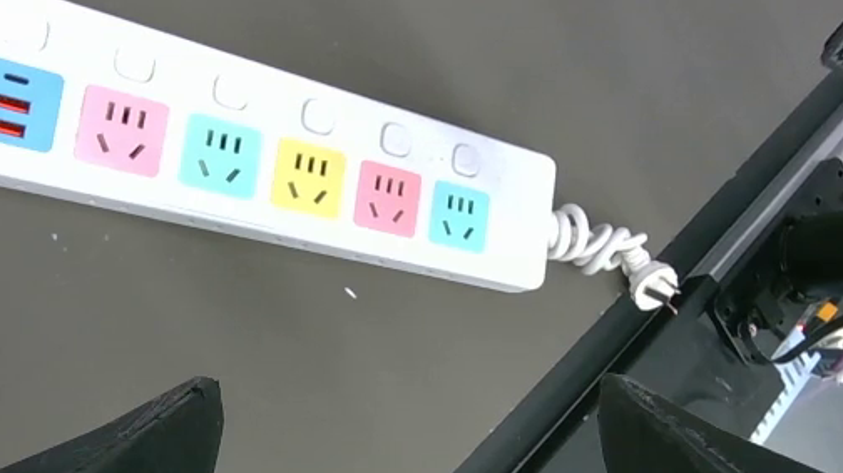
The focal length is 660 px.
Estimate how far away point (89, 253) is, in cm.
29.6
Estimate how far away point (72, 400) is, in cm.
29.0
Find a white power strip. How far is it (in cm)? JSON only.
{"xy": [51, 97], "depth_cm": 26.3}
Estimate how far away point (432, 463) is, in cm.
36.8
